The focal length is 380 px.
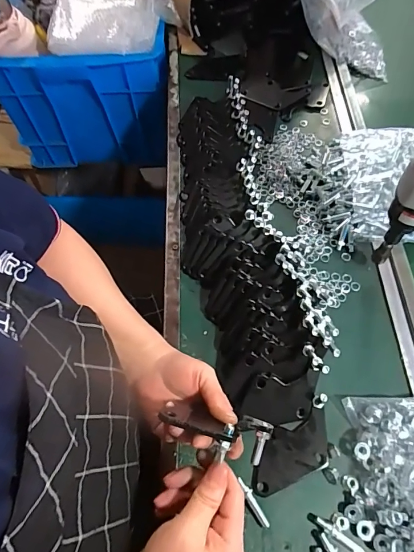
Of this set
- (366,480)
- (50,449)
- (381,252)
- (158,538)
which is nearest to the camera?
(50,449)

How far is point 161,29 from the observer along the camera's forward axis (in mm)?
721

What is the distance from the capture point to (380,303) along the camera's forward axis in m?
0.497

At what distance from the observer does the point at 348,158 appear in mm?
567

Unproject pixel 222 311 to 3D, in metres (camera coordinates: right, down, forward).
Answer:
(0.019, 0.043, 0.481)

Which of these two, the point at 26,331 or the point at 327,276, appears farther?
the point at 327,276

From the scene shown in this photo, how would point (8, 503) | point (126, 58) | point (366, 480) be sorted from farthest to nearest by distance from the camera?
point (126, 58)
point (366, 480)
point (8, 503)

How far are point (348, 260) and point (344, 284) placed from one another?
0.126 ft

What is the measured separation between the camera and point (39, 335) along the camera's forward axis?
0.870 feet

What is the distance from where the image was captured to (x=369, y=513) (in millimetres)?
395

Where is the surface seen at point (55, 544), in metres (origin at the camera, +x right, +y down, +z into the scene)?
(-0.092, 0.163, 0.239)

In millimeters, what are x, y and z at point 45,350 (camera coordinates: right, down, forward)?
(-111, 51, 265)

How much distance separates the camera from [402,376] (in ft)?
1.489

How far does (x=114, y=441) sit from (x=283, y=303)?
0.242m

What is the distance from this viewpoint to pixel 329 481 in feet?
1.346

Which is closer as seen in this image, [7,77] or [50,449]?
[50,449]

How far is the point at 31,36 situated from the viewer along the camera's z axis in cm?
72.3

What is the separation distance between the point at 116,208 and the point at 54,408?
91.6cm

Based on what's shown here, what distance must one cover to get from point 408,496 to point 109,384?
304mm

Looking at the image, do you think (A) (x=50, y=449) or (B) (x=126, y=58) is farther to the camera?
(B) (x=126, y=58)

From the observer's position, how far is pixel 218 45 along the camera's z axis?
2.319 feet

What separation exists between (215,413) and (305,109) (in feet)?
1.754

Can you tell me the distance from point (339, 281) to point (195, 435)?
0.298 metres
